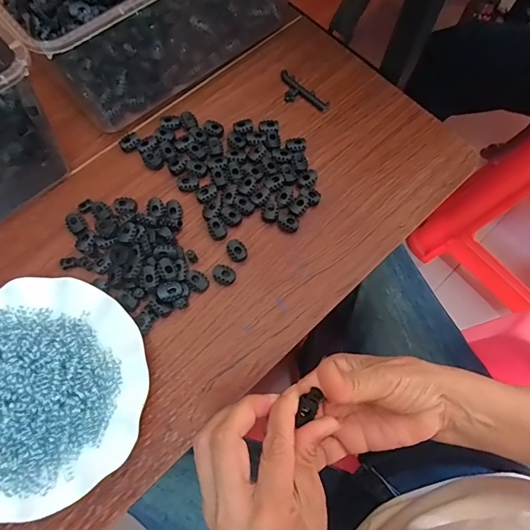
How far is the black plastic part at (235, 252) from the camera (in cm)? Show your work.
Endpoints: (237, 239), (237, 263)
Real size ~ 2.3 cm
Apparent size = 263 - 239 = 24 px
Focal length ~ 410 px
Distance = focal length * real size / apparent size = 410 * 2.3 / 24 = 39.3 cm
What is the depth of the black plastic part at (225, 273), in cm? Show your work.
Endpoints: (212, 275), (236, 275)
Real size ~ 2.3 cm
Apparent size = 236 - 212 = 24 px
Distance = focal length * real size / apparent size = 410 * 2.3 / 24 = 39.3 cm
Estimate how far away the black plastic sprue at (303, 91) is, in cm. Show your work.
Endpoints: (280, 73), (326, 109)
Real size ~ 6.8 cm
Apparent size = sqrt((326 - 280)**2 + (109 - 73)**2) = 58 px
Distance = focal length * real size / apparent size = 410 * 6.8 / 58 = 48.1 cm
